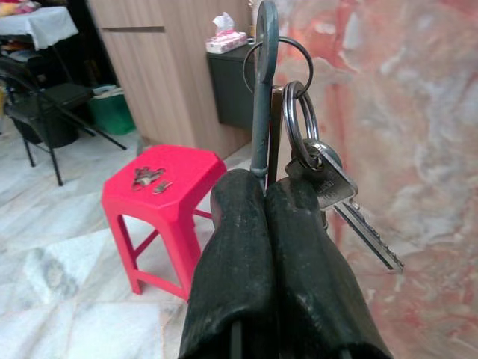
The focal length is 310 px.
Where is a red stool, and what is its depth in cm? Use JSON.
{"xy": [193, 170], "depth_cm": 83.6}
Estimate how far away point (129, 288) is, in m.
1.07
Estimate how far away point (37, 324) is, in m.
1.01
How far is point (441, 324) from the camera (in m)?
0.44
